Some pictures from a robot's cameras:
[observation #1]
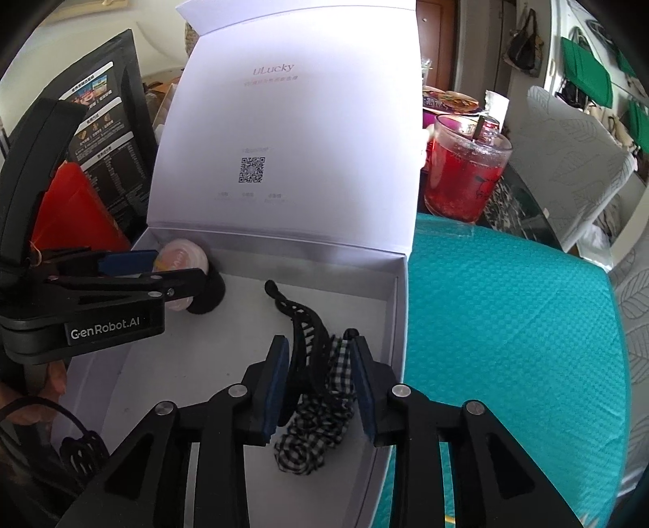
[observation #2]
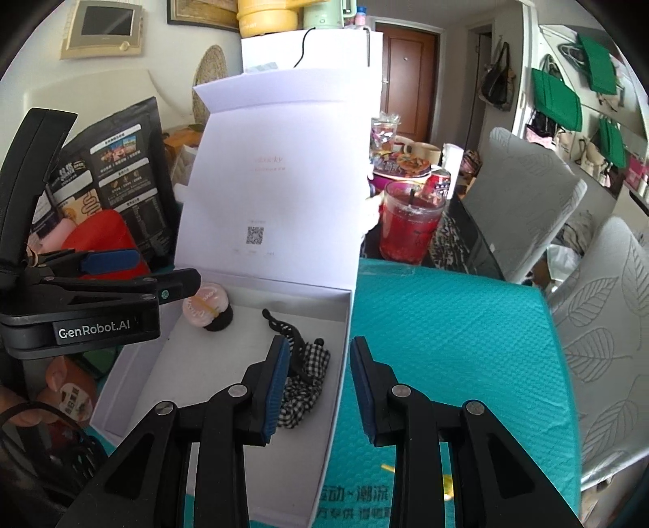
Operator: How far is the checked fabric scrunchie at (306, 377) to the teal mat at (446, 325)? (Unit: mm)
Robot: 180mm
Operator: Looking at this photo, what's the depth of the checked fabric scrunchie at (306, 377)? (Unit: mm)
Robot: 206mm
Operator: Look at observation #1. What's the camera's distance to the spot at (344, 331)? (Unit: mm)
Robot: 178mm
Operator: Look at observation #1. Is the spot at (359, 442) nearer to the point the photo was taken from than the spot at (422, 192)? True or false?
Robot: true
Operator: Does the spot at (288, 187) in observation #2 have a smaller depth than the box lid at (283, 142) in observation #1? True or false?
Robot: false
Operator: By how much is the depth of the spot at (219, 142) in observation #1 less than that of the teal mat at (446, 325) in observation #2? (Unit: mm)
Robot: 111mm
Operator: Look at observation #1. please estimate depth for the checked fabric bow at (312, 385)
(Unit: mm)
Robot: 130mm
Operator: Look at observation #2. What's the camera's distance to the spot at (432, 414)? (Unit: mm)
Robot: 64mm
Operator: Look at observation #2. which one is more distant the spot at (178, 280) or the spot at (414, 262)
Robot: the spot at (414, 262)
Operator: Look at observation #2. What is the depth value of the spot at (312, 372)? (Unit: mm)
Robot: 221mm
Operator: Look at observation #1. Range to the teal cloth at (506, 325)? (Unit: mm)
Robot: 164mm
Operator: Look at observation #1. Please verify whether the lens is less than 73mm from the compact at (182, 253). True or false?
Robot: false
